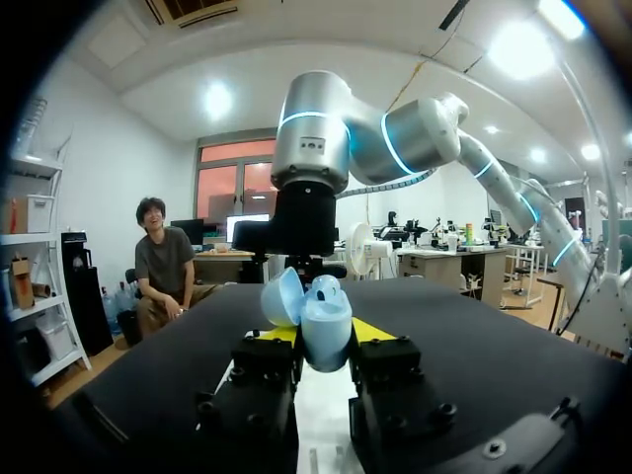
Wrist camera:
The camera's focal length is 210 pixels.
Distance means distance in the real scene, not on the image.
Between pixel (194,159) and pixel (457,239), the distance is three hundred seventy centimetres.
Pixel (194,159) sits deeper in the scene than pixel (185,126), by fifty-five centimetres.
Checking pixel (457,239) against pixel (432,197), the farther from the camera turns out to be pixel (432,197).
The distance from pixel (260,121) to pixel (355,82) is one hundred forty-three centimetres.
